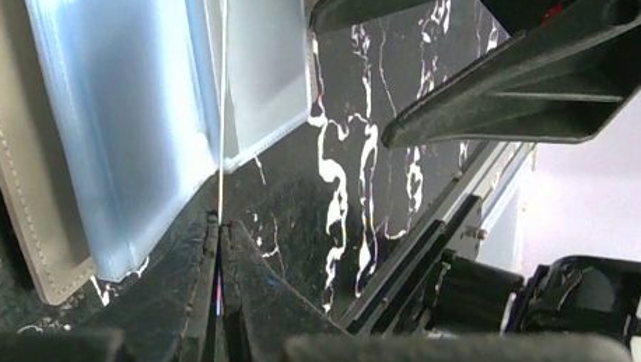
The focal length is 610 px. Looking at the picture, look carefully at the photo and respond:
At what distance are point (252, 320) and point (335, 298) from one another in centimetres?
28.7

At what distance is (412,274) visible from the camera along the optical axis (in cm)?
45.6

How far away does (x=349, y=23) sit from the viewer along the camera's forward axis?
0.252 metres

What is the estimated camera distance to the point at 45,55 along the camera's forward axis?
0.135m

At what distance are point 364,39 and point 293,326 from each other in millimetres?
261

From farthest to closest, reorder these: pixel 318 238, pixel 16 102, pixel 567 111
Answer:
1. pixel 318 238
2. pixel 567 111
3. pixel 16 102

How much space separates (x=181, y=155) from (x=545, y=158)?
1.995 feet

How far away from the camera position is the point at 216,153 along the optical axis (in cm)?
21.9

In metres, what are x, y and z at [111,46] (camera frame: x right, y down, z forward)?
(-0.057, -0.037, 0.158)

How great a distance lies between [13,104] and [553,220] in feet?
2.353

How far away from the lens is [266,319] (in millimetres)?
83

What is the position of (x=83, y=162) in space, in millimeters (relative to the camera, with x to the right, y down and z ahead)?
(-62, -5, 151)

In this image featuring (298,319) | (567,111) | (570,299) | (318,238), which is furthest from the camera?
(570,299)

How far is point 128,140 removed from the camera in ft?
0.556

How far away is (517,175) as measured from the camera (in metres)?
0.693

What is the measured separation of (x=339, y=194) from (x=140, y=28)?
18.8 centimetres

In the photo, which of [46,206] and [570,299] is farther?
[570,299]

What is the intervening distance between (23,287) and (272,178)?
12.9cm

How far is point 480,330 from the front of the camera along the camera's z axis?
474mm

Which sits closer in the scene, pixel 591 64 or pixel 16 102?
pixel 16 102

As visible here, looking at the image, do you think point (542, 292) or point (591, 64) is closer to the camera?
point (591, 64)

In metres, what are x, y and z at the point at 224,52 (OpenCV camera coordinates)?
(-0.033, -0.044, 0.205)

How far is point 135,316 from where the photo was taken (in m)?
0.081
